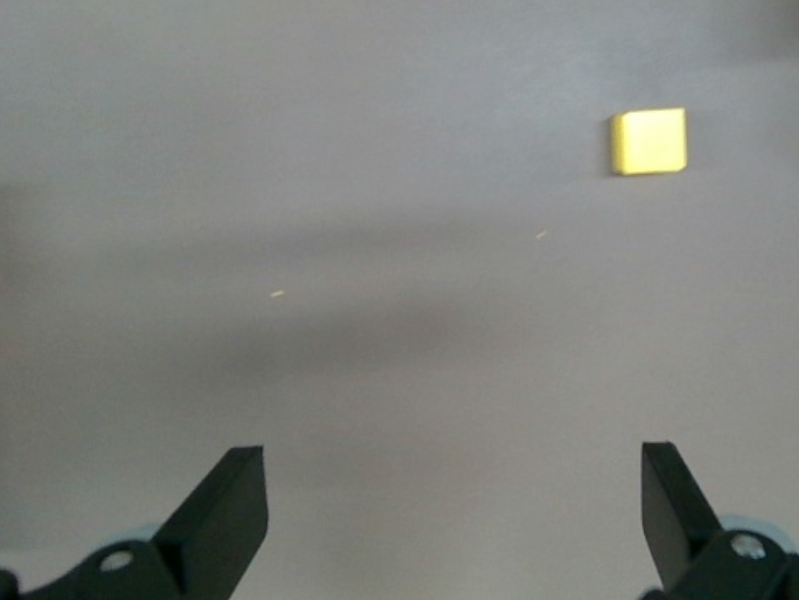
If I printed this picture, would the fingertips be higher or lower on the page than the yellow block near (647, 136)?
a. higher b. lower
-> b
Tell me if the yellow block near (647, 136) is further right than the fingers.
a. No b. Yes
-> b
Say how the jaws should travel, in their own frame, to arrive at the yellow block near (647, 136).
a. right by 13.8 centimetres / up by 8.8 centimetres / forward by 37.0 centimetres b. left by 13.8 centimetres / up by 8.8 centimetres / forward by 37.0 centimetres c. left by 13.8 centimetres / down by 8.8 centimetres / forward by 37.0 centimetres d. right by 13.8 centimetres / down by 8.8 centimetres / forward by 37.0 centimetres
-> a
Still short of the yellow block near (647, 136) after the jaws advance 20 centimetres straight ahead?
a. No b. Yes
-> b
